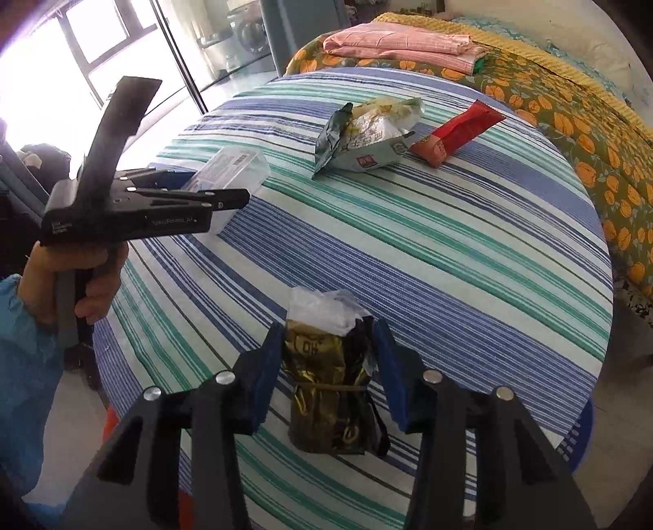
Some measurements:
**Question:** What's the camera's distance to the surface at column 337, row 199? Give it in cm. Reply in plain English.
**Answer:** Measured from the camera, the surface at column 337, row 199 is 21.0 cm away.

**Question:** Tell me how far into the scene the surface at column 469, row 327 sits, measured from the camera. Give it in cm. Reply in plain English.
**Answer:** Along the camera's viewing axis, the surface at column 469, row 327 is 14.0 cm out.

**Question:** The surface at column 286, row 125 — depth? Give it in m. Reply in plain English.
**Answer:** The range from the camera to the surface at column 286, row 125 is 0.293 m.

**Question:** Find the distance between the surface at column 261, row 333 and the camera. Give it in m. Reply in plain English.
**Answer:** In this image, the depth of the surface at column 261, row 333 is roughly 0.161 m.

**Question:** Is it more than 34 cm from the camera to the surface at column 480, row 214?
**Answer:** no

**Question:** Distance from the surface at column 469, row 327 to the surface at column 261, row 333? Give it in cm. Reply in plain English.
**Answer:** The estimated distance from the surface at column 469, row 327 to the surface at column 261, row 333 is 13.8 cm.

